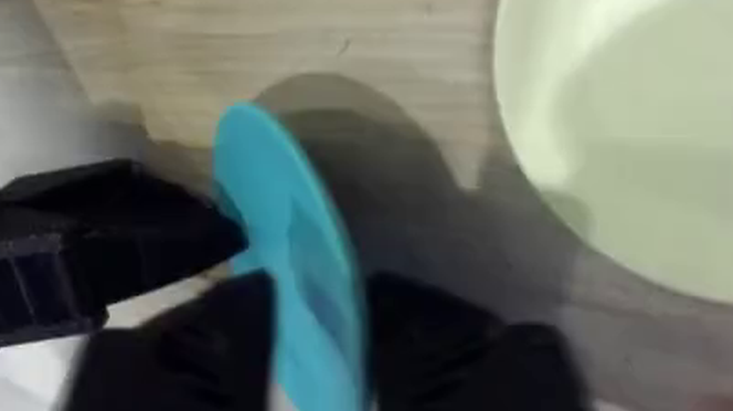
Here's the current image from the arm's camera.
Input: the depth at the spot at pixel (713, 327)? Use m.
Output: 0.180
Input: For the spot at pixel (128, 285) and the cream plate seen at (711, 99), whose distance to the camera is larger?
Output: spot at pixel (128, 285)
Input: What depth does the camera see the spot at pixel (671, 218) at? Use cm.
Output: 16.8
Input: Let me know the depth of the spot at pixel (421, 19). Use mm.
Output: 191
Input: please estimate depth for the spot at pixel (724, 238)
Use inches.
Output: 6.4
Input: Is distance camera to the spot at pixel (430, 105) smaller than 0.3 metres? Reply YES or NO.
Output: YES
